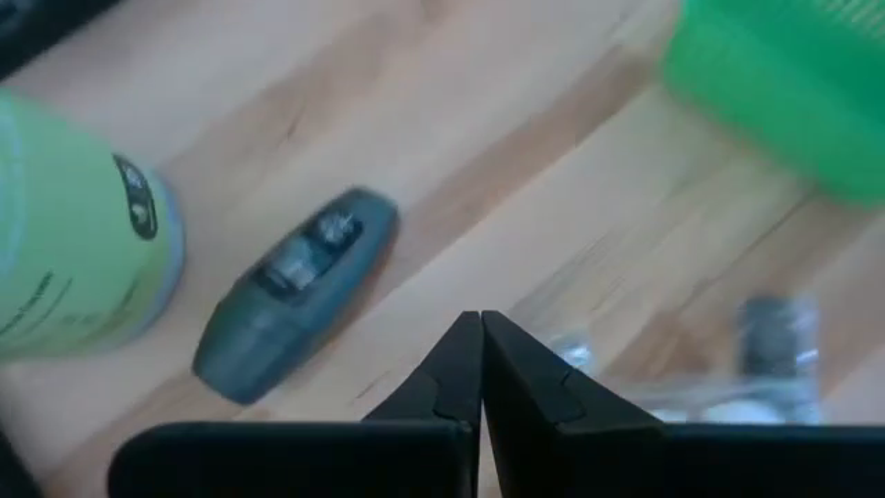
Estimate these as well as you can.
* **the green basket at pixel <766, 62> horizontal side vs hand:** right
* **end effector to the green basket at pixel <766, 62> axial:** 10.9 cm
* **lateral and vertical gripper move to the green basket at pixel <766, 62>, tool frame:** right: 12.6 cm / up: 6.7 cm
